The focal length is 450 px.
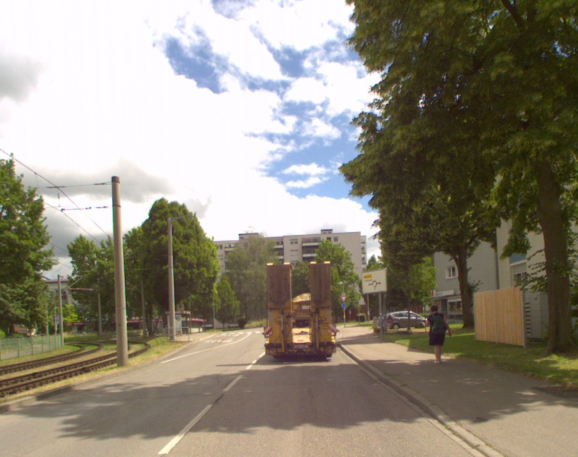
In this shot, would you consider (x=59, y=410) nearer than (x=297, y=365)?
Yes

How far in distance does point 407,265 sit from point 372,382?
20740mm

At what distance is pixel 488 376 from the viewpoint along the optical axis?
367 inches

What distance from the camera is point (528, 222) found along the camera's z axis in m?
14.9

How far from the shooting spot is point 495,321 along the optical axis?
15927 millimetres

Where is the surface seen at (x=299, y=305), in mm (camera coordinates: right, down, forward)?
(599, 4534, 26340)

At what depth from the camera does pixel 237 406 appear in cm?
742

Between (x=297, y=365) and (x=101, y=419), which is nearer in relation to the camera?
(x=101, y=419)

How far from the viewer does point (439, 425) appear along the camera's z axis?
593 cm

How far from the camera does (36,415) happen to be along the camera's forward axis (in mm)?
7281

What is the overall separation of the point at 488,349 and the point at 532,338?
252 cm

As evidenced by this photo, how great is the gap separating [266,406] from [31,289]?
39.1 metres

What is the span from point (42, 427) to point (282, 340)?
935 centimetres

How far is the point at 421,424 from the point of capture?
233 inches

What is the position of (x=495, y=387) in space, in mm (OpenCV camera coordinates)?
(3845, 2903, 7917)

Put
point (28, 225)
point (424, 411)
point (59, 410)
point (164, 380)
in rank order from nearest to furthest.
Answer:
1. point (424, 411)
2. point (59, 410)
3. point (164, 380)
4. point (28, 225)

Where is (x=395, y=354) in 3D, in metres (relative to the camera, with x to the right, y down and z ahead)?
(3.82, 4.44, 15.46)

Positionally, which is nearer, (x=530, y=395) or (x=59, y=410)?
(x=530, y=395)

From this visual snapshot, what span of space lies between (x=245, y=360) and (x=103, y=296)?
5392cm

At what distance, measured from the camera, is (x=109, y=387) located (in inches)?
399

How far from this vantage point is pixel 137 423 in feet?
21.0

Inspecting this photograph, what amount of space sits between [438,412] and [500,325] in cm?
1053

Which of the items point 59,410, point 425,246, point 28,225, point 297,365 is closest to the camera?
point 59,410
